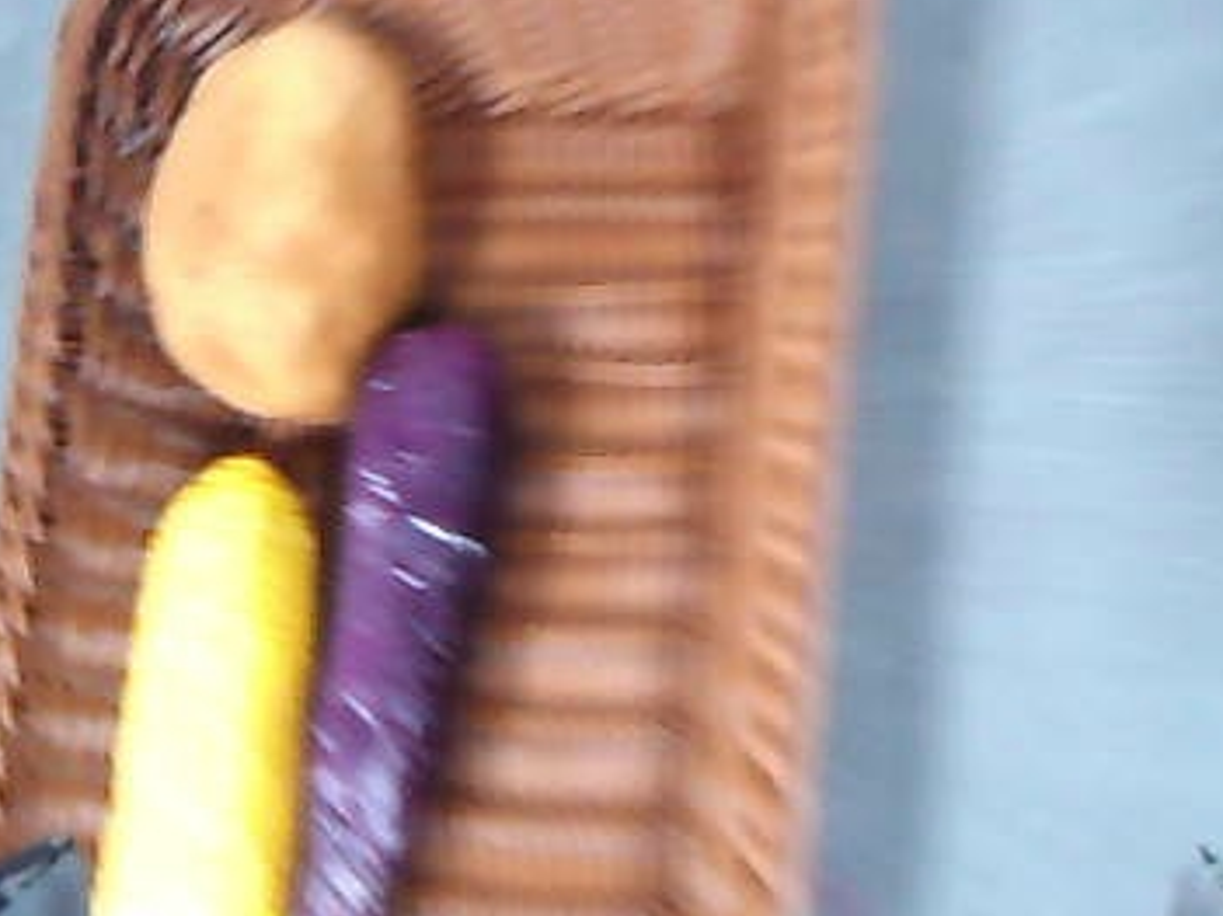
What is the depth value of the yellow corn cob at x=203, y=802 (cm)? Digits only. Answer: 34.9
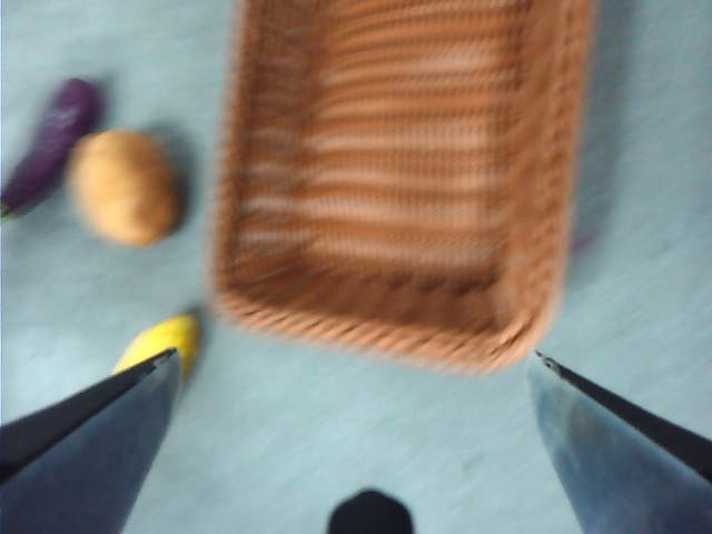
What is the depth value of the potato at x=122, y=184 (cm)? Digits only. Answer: 34.6
